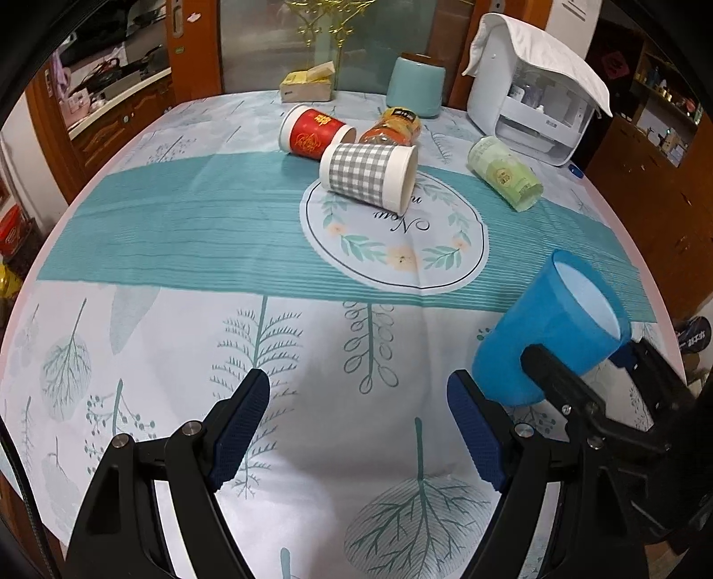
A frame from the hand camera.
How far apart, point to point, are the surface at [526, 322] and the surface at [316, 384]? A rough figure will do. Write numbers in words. Thirteen centimetres.
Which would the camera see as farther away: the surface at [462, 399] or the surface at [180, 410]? The surface at [180, 410].
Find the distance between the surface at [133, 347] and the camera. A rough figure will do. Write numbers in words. Sixteen centimetres.
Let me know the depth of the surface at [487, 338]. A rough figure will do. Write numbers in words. Seventeen centimetres.
